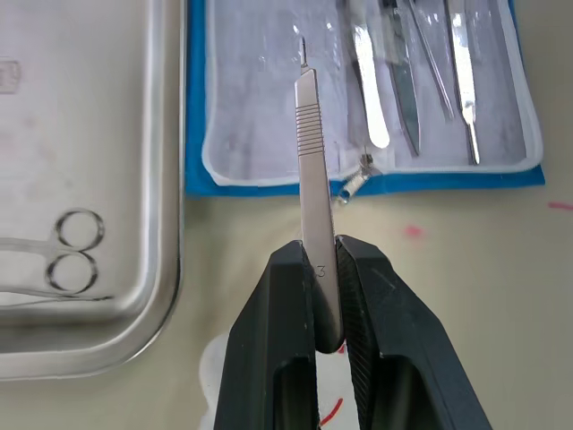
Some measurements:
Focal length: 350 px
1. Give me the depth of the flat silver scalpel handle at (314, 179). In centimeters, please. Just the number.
10.2
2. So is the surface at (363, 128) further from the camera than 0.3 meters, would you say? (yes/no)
No
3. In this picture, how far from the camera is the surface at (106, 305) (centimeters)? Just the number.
16.8
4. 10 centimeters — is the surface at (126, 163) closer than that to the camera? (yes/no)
No
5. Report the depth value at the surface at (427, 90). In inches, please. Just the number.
7.0
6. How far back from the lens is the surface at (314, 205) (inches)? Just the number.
3.9
